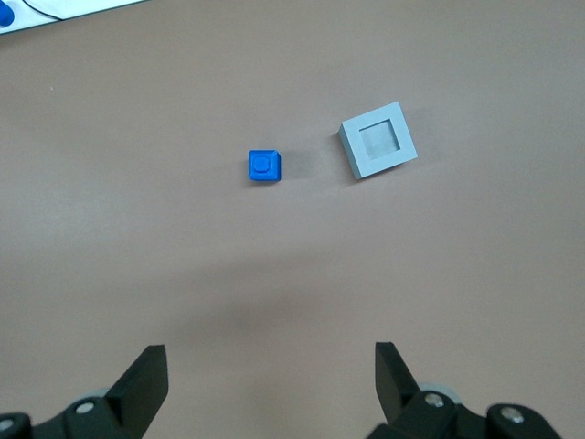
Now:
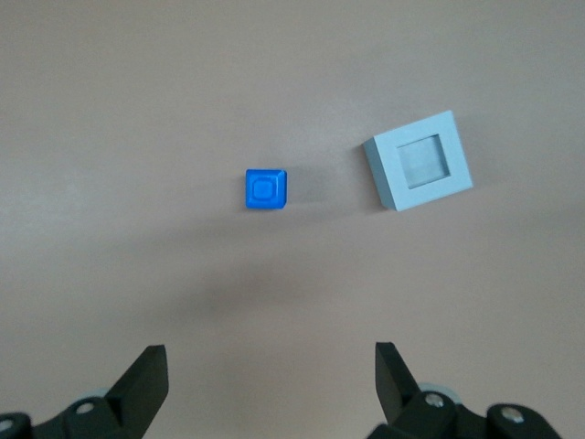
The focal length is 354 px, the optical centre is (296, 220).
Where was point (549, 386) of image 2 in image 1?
[496, 321]
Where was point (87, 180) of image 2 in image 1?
[128, 166]
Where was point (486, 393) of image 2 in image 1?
[446, 329]
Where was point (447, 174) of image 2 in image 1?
[398, 148]
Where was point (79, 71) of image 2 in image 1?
[124, 84]
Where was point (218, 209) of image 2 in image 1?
[229, 186]
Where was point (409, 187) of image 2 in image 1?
[370, 159]
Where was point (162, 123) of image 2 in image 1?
[185, 121]
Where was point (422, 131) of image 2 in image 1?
[378, 117]
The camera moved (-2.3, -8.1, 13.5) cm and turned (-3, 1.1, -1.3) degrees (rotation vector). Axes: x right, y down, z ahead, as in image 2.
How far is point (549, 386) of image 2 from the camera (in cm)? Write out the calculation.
Match in image 1: (496, 321)
Lens distortion: small
Corrected for the turn = (496, 321) rotated by (3, -1.1, 1.3) degrees = (482, 305)
Shift in y = 305 - 386 = -81 px
Pixels from centre = 305 - 220 = 85 px
Depth = (focal length * move down - pixels from centre * move ahead) / shift = (354 * (-8.1) - 85 * 13.5) / (-81) = (-2867.4 - 1147.5) / (-81) = -4014.9 / (-81) = 49.6 cm
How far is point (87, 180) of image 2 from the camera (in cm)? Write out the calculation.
Match in image 1: (128, 166)
Lens distortion: small
Corrected for the turn = (128, 166) rotated by (3, -1.1, 1.3) degrees = (119, 142)
Shift in y = 142 - 180 = -38 px
Pixels from centre = 142 - 220 = -78 px
Depth = (focal length * move down - pixels from centre * move ahead) / shift = (354 * (-8.1) - (-78) * 13.5) / (-38) = (-2867.4 - (-1053)) / (-38) = -1814.4 / (-38) = 47.7 cm
